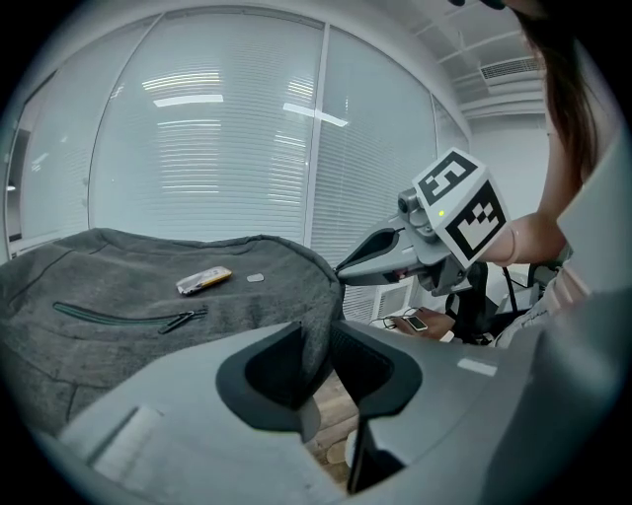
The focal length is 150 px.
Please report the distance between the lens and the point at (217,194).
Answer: about 0.516 meters
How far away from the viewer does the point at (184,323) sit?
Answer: about 0.089 meters
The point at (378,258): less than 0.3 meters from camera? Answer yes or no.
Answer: yes
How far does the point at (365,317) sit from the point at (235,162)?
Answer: about 1.165 meters
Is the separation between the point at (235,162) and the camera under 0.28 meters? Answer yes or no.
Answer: no
